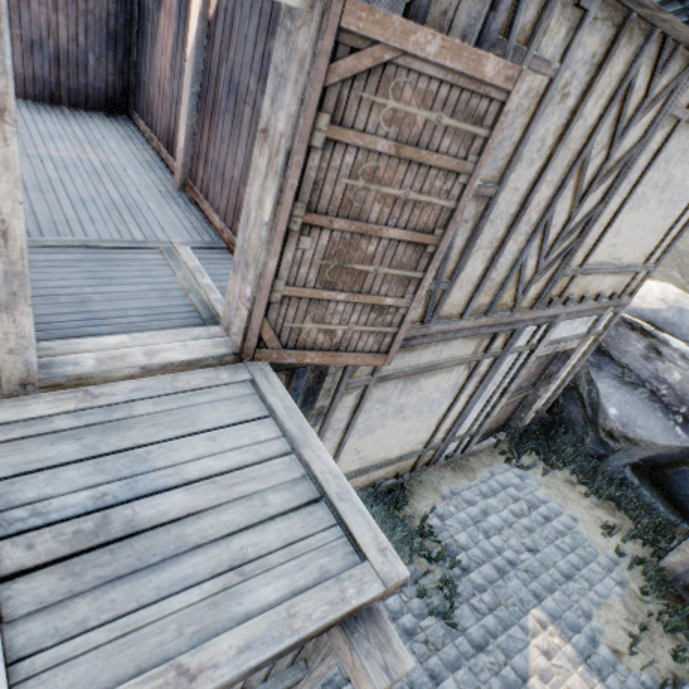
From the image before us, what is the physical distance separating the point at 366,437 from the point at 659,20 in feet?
14.4

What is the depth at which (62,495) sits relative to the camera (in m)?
2.28

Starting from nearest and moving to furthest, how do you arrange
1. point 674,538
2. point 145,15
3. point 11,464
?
point 11,464 → point 145,15 → point 674,538

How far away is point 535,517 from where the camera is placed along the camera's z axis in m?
7.33

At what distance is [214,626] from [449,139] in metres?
2.77

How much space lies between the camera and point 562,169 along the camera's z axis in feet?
13.8

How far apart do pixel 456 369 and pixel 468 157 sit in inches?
125

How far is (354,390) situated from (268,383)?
1.59m

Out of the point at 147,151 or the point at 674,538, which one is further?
the point at 674,538

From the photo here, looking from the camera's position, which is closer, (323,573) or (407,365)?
(323,573)

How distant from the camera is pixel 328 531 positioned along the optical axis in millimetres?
2563

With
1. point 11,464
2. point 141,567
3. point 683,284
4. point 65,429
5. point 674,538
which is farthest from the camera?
point 683,284

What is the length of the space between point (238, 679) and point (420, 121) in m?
2.85

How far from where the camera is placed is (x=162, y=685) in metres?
1.80

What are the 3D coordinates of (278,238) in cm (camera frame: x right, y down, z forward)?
(-39, -63, 287)

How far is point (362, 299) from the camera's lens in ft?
11.0

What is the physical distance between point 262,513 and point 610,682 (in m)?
5.70

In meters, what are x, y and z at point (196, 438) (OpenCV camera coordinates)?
(-0.86, 0.55, 2.78)

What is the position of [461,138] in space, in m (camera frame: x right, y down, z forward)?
(0.68, -1.20, 2.81)

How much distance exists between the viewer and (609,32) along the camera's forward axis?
3440mm

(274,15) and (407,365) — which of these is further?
(407,365)

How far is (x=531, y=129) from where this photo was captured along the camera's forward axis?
11.8 feet

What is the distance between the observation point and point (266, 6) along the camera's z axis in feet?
12.6
